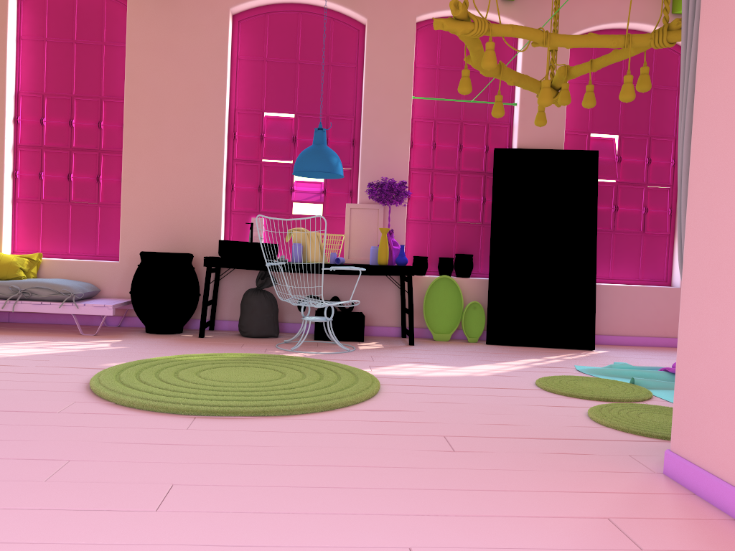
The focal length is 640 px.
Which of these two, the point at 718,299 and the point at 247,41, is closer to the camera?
the point at 718,299

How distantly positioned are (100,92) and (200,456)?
565 centimetres

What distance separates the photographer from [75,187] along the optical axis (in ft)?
23.3

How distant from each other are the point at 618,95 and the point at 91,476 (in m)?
7.13

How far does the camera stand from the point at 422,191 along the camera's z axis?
7.40m

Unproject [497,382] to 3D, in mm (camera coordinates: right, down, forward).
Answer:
(974, 746, 4786)

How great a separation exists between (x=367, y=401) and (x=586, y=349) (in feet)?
12.2

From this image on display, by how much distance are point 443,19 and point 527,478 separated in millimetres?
2835

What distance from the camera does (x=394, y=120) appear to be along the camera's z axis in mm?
7124

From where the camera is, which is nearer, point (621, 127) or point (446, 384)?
point (446, 384)

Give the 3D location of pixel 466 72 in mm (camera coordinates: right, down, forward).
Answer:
(700, -1484, 4479)

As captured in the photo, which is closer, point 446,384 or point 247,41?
point 446,384

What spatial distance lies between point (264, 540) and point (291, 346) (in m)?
4.14

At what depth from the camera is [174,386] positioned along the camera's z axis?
3878 millimetres

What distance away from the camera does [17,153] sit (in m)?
7.04

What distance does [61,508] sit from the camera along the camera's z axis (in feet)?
7.05

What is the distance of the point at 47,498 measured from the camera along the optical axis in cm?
223

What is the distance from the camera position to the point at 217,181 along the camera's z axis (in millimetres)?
7007

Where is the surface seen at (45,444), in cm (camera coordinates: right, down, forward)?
(-142, 71, 281)

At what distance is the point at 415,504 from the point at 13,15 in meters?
7.09

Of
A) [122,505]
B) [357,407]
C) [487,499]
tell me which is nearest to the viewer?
[122,505]

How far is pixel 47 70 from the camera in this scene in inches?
277

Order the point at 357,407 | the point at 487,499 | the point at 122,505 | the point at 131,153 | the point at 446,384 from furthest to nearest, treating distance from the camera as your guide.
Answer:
the point at 131,153, the point at 446,384, the point at 357,407, the point at 487,499, the point at 122,505
